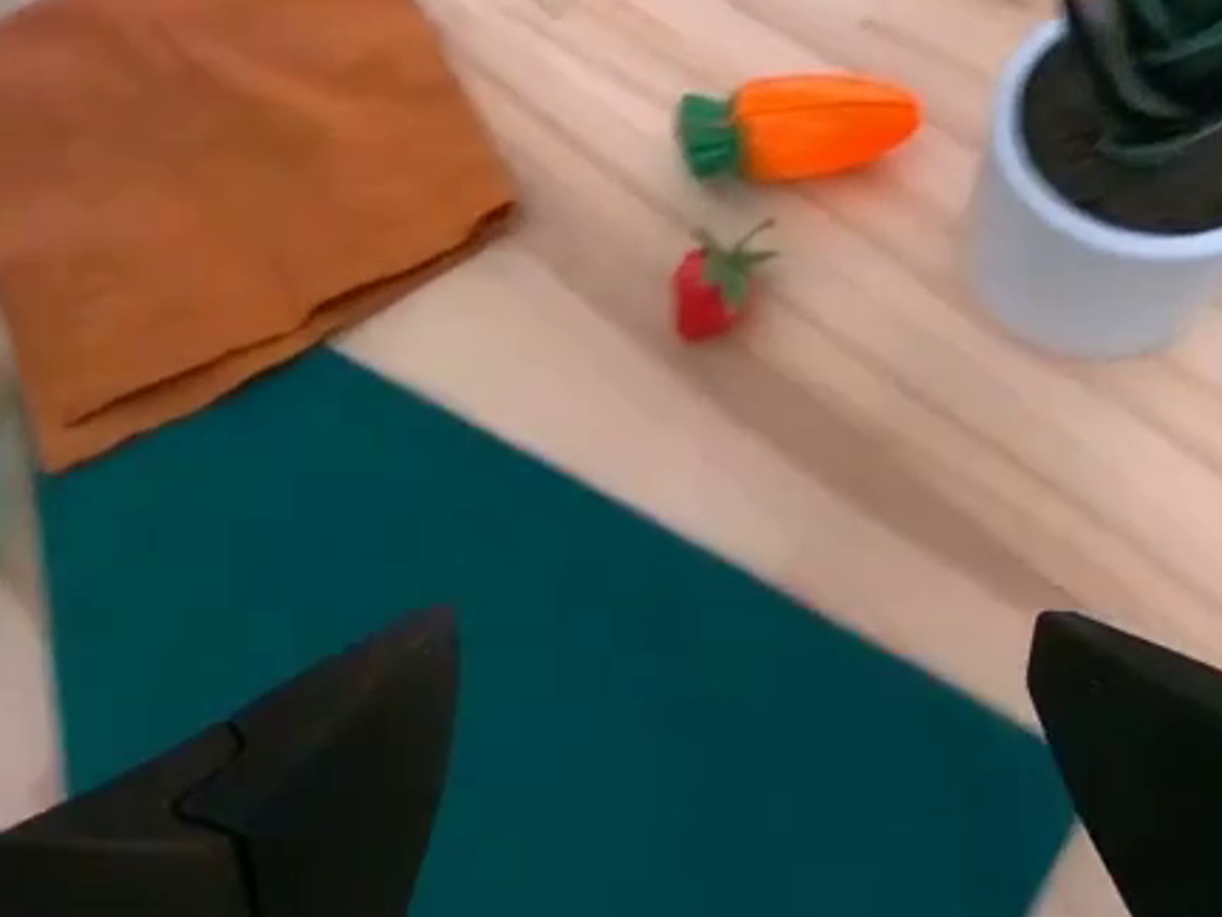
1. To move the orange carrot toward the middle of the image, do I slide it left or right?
left
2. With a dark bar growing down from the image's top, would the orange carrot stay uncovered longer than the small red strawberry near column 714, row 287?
no
